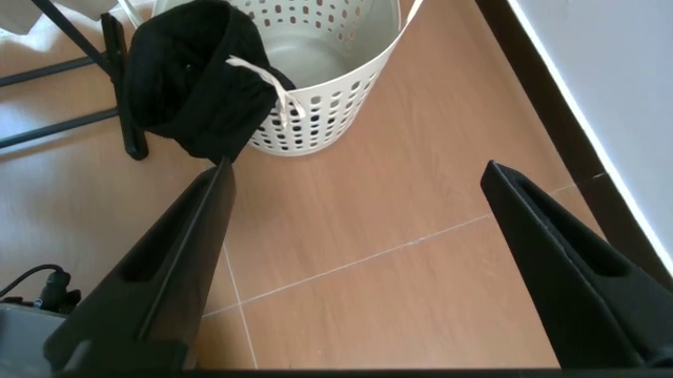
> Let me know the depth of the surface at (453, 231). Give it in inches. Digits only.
29.7
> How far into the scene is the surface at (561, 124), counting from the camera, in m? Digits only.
0.784
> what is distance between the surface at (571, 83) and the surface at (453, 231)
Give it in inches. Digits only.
16.2
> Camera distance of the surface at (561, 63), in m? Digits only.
0.744
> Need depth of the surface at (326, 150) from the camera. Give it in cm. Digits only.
79.5
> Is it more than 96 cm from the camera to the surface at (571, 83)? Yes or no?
no
